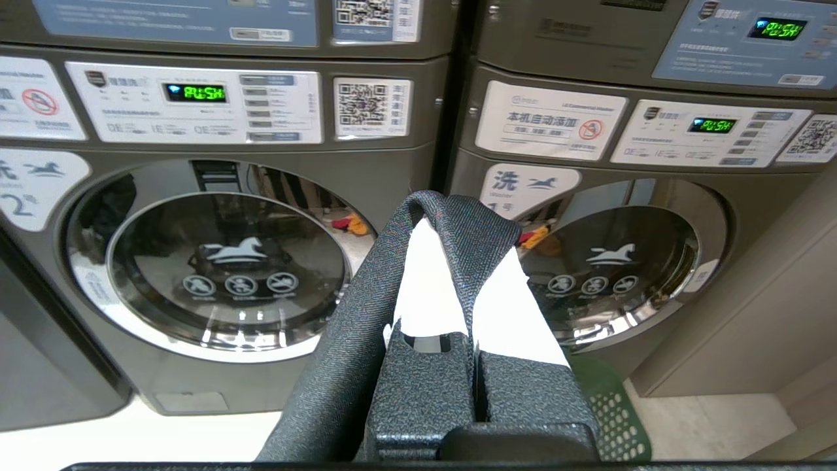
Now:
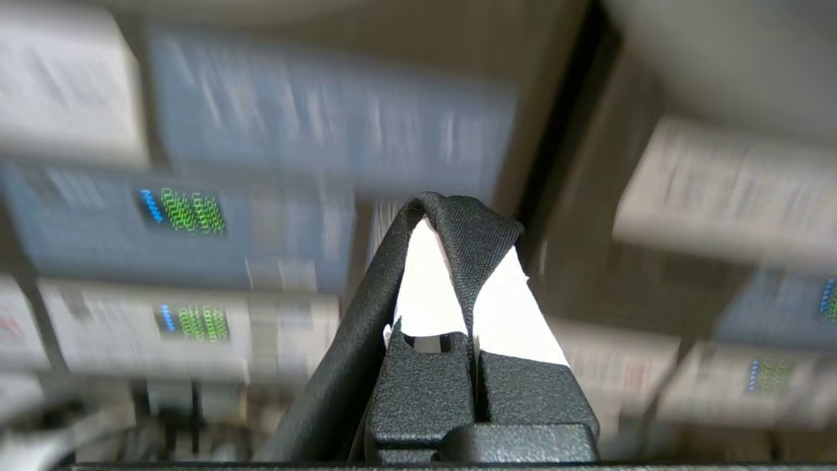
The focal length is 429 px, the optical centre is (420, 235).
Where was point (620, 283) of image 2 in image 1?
[562, 33]
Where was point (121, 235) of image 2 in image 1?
out of view
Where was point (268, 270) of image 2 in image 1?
[248, 32]
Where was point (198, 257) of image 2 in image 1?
[186, 19]
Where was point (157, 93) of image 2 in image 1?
out of view
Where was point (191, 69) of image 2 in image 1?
out of view
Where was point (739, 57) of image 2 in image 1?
out of view
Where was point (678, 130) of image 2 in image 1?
out of view
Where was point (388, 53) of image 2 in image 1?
out of view
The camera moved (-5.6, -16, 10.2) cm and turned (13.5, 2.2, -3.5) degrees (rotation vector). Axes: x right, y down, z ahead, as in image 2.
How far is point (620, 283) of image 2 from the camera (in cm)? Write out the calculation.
Match in image 1: (562, 33)
Lens distortion: small
Corrected for the turn = (562, 33) rotated by (-13.5, -2.2, 3.5) degrees = (542, 155)
Shift in y = 155 − 283 = -128 px
Pixels from centre = 155 − 235 = -80 px
Depth = (focal length × move down − pixels from centre × move ahead) ÷ shift = (429 × (-16) − (-80) × 10.2) ÷ (-128) = (-6864 − (-816)) ÷ (-128) = -6048 ÷ (-128) = 47.2 cm
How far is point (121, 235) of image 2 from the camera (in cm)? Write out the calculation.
Match in image 1: out of view, so can't triangulate
Depth by eye ≈ 37.6 cm
